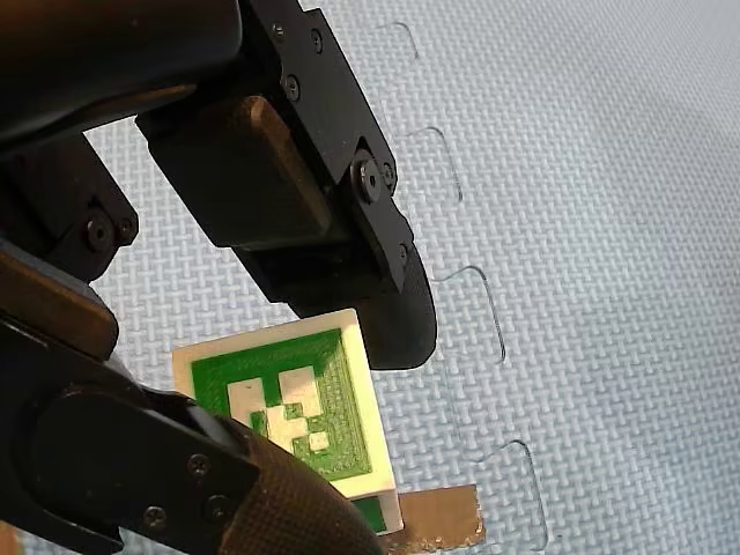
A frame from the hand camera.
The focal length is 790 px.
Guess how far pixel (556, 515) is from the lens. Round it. Approx. 0.22 m.
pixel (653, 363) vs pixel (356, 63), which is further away Pixel (356, 63).
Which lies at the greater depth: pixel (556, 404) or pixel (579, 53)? Pixel (579, 53).
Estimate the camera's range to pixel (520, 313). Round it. Approx. 0.25 m.
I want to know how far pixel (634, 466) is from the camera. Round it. Approx. 0.23 m.
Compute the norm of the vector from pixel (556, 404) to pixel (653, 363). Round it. Approx. 0.04 m.
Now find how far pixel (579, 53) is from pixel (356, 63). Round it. Approx. 0.11 m.
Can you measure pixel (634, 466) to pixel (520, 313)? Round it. Approx. 0.06 m.
